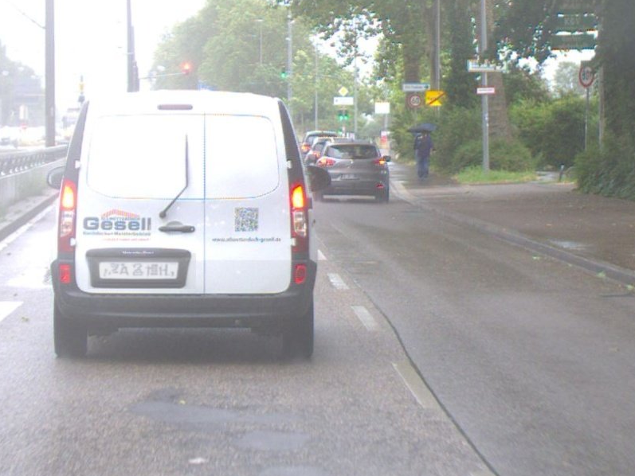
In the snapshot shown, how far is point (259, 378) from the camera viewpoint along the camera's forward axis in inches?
661

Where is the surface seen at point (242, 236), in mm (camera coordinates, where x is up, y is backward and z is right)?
(14, -17095, -471)

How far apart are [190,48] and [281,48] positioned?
0.58 metres

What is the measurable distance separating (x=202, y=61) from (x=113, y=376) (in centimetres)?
205

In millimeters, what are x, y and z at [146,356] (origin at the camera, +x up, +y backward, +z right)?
(-788, -18361, -1146)

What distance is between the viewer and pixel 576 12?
5710 centimetres

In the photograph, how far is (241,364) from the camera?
17.5 meters

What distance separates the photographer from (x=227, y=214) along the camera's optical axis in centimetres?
1712

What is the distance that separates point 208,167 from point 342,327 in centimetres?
398

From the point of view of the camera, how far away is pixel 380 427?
14.2m

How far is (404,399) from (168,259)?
7.62 feet

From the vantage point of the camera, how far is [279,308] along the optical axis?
56.1 ft

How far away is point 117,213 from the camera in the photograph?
675 inches

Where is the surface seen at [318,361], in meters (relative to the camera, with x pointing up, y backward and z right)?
(-0.77, -17.27, 0.01)

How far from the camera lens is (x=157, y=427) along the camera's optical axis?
1388 cm

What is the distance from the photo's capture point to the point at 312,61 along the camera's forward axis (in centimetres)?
1722
